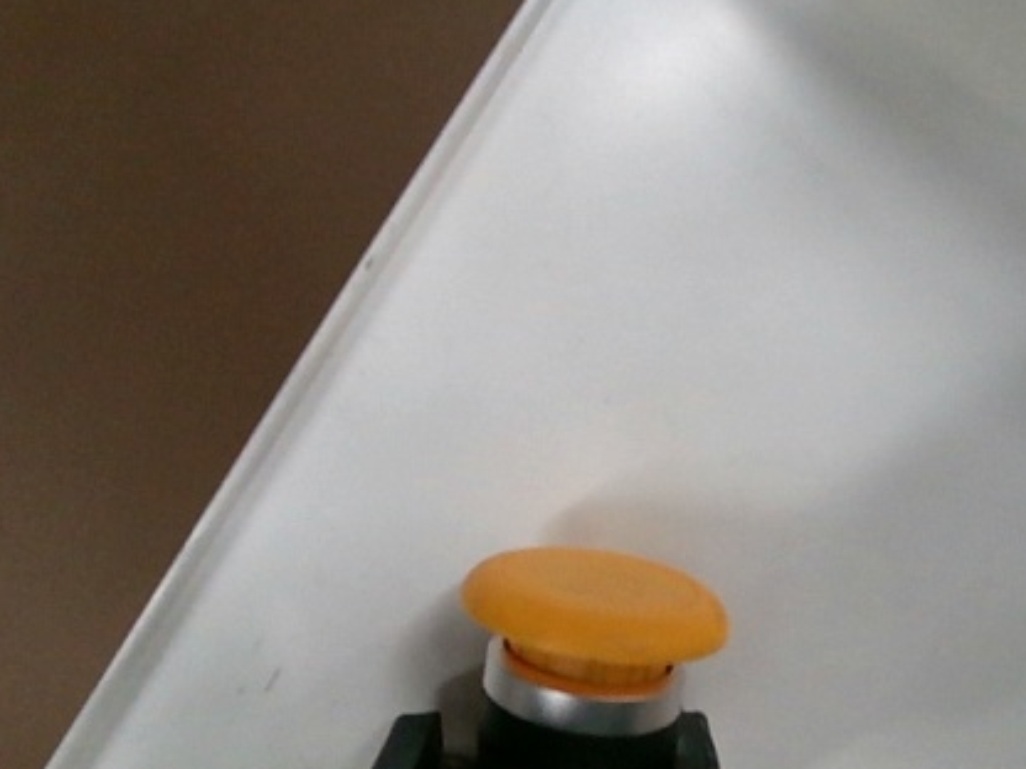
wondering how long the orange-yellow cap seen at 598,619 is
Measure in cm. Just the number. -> 4
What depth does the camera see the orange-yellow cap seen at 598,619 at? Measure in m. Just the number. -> 0.13
